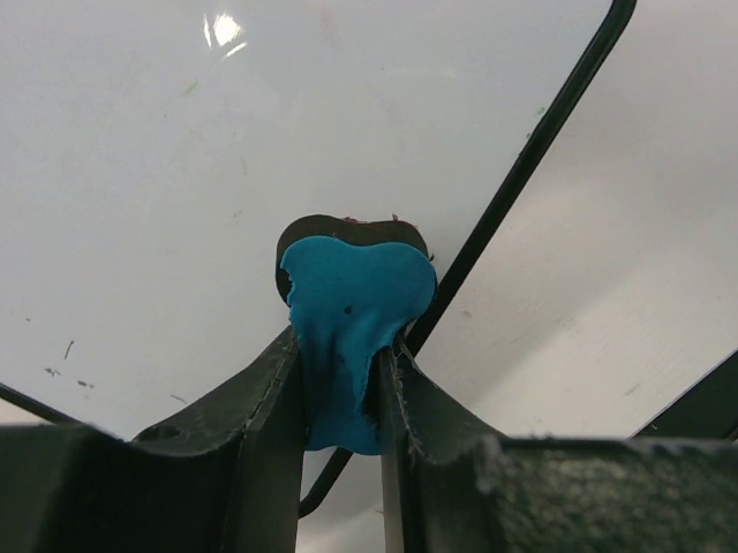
estimated 3D distance, the small blue eraser located at [354, 310] to point [369, 241] = 17 mm
viewer distance to the small blue eraser located at [354, 310] = 120 mm
point [6, 350] camera distance = 248 mm
point [644, 413] distance from point [593, 310] = 57 mm
farther from viewpoint point [701, 91] vs point [302, 242] = point [701, 91]
measured distance point [6, 350] to point [302, 242] = 219 mm
point [286, 336] z distance from camera = 131 mm
depth offset point [593, 310] relative to point [369, 241] = 153 mm
